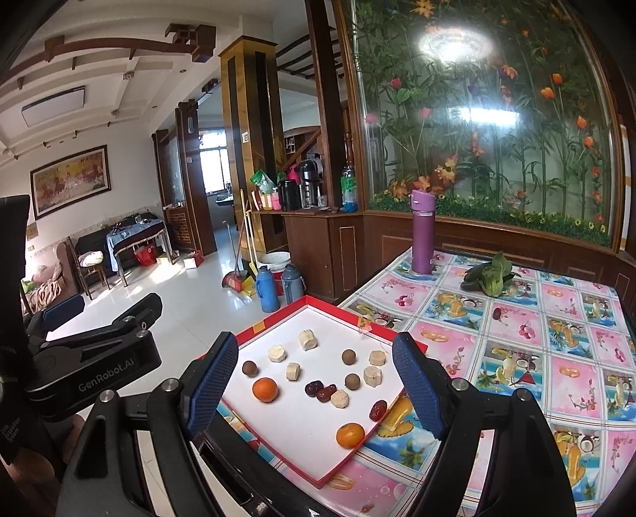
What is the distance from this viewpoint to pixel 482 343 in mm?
343

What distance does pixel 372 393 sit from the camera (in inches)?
11.67

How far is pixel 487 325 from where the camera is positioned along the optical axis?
385 mm

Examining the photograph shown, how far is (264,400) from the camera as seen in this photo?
0.928 feet

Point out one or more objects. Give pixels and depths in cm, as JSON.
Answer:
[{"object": "table", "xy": [516, 358], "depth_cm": 28.9}, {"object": "leafy green vegetable", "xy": [491, 276], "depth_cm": 44.4}, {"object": "red-rimmed white tray", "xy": [318, 479], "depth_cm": 18.9}, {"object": "purple bottle", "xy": [423, 232], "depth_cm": 58.9}]

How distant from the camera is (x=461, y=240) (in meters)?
1.224

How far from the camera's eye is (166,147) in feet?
12.045

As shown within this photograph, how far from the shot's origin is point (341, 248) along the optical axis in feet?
5.533

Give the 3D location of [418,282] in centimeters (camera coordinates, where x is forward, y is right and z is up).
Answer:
(58.3, 26.2, -3.5)

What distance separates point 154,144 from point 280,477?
5492mm

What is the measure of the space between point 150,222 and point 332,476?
4000 millimetres

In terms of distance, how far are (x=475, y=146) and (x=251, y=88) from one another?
6.209 ft

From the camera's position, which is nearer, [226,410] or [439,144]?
[226,410]

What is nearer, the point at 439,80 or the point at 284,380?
the point at 284,380

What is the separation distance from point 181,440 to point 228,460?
23.9cm

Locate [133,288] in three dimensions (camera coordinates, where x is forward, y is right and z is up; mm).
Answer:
(2613, -2430, -262)

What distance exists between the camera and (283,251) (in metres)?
2.363

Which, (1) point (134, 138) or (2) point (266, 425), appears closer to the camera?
(2) point (266, 425)
